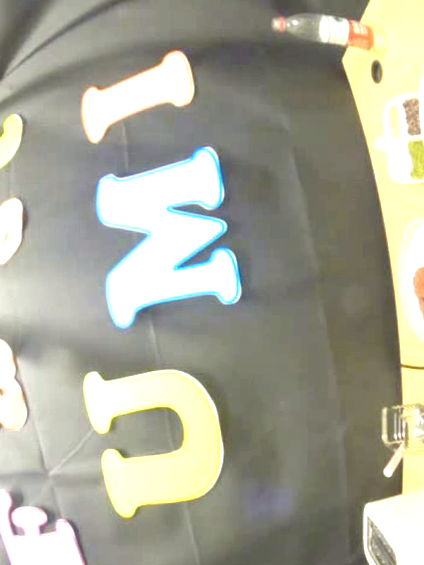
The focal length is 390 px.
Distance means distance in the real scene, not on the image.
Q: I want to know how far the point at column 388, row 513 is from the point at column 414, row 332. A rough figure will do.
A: The estimated distance from the point at column 414, row 332 to the point at column 388, row 513 is 37 cm.
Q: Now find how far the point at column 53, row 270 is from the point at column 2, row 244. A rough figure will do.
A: Between the point at column 2, row 244 and the point at column 53, row 270, the distance is 25 cm.
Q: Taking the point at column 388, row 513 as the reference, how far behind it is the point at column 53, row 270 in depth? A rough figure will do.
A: Subtracting the depth of the point at column 388, row 513 from that of the point at column 53, row 270 gives 42 cm.
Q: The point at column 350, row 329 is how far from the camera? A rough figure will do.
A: Seen from the camera, the point at column 350, row 329 lies at a depth of 80 cm.
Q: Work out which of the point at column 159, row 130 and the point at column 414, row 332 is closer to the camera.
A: Of the two, the point at column 159, row 130 and the point at column 414, row 332, the one nearest the camera is the point at column 414, row 332.
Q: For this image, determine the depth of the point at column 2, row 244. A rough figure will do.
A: The point at column 2, row 244 lies at roughly 95 cm from the camera.
